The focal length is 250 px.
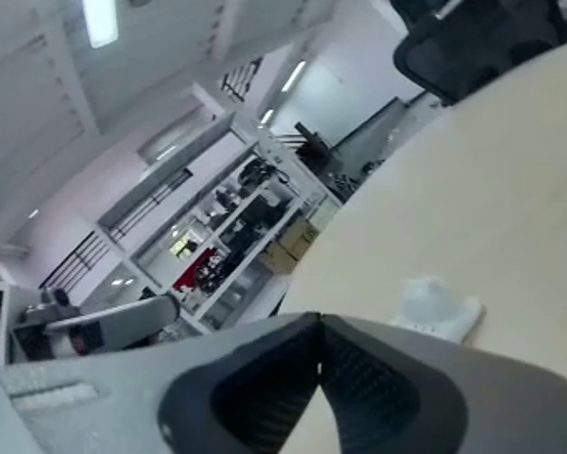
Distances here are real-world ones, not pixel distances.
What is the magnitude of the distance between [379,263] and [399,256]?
0.041 metres

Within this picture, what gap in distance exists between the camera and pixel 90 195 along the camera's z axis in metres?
6.269

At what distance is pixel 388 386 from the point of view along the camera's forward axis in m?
0.073

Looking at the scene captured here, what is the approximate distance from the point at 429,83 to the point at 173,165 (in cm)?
236.2

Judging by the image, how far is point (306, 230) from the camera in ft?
8.411

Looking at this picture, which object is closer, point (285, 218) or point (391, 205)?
point (391, 205)

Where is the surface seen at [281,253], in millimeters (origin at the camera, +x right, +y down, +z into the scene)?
(-18, 255, 2427)

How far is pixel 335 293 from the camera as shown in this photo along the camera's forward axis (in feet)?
1.478

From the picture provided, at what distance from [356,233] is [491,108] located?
16.77 inches

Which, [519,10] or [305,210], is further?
[305,210]

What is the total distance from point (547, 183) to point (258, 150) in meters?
2.808

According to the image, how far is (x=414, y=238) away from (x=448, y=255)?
0.286 feet

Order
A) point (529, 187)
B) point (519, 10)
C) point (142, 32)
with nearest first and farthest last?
point (529, 187) → point (519, 10) → point (142, 32)

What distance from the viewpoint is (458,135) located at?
0.464m

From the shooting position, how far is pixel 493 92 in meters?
0.440

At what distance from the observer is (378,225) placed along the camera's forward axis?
1.653 feet

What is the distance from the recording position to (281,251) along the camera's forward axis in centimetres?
242.9

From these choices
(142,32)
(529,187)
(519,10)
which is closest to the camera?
(529,187)

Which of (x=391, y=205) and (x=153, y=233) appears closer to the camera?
(x=391, y=205)

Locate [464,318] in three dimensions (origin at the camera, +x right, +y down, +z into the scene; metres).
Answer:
(0.171, 0.094, 0.203)

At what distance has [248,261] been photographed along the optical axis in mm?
2351

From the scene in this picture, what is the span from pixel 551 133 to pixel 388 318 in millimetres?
349

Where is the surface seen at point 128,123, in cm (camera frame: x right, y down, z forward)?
(-170.7, -105.8, 242.9)
